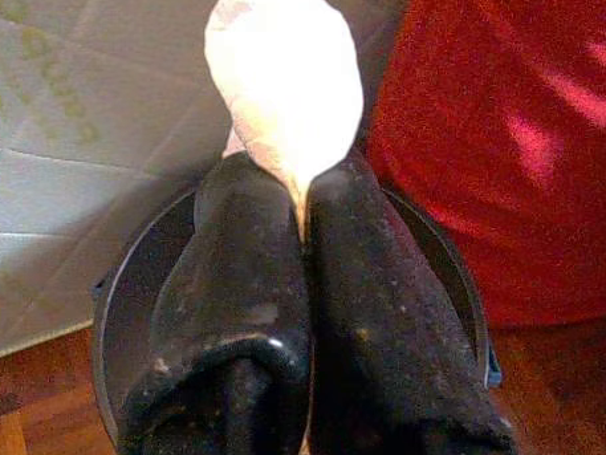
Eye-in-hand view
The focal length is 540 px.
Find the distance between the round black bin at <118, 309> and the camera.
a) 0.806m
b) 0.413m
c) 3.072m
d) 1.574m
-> b
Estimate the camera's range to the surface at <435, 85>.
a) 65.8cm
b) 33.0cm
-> b
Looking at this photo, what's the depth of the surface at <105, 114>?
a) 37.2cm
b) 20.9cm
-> a
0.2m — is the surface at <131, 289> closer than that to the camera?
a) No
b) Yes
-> a
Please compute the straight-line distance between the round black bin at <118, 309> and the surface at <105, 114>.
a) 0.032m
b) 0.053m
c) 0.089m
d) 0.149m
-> d
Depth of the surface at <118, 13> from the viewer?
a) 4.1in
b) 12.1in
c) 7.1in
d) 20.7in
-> b
